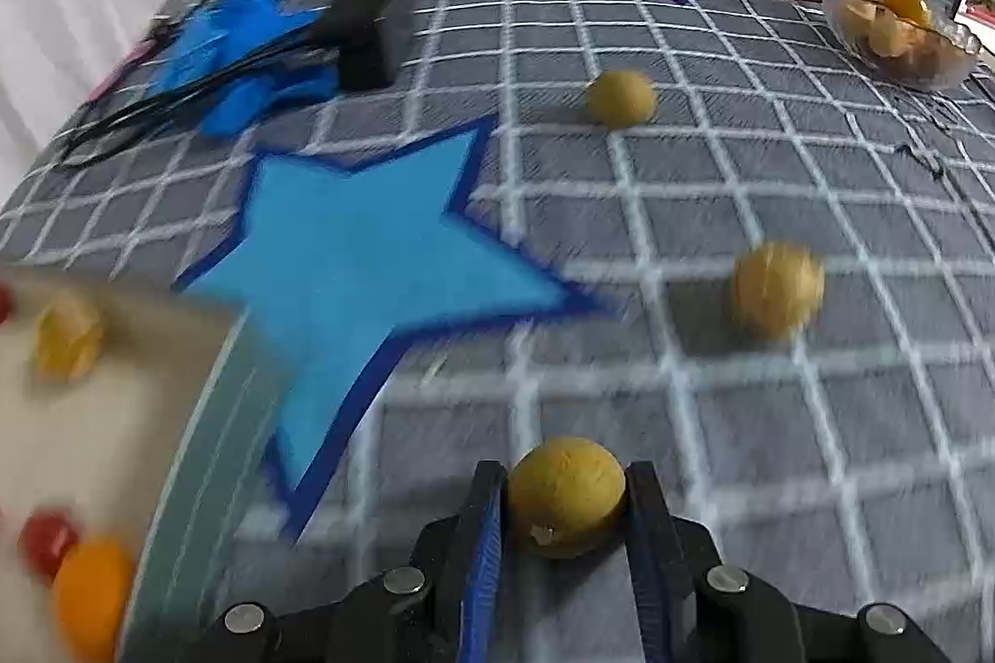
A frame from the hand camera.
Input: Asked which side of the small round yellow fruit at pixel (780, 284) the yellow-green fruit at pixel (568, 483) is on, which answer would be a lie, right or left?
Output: Right.
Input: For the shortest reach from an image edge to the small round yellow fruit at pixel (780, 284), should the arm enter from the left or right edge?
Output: Right.
